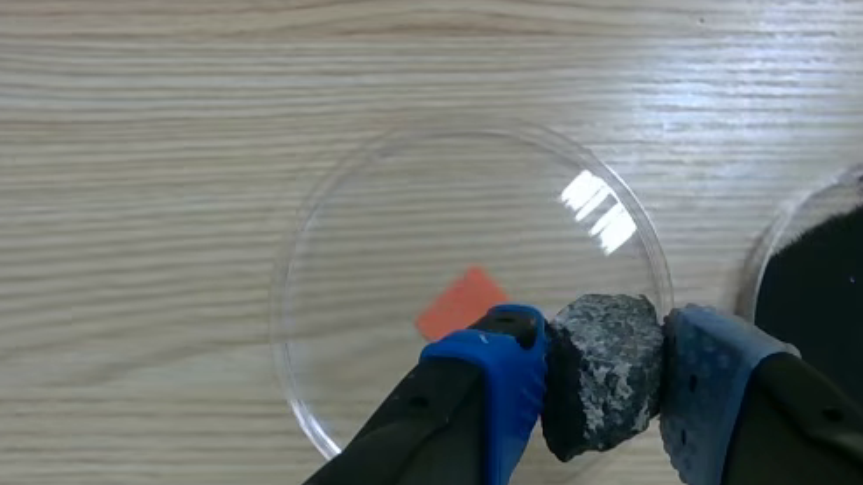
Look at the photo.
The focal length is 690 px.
To pick up the small dark grey mineral chunk at (x=608, y=337), how wide is it across in meters?
about 0.022 m

What's the biggest dimension of the small dark grey mineral chunk at (x=608, y=337) in meters?
about 0.033 m

distance camera the small dark grey mineral chunk at (x=608, y=337)
I need it in meters.
about 0.138 m

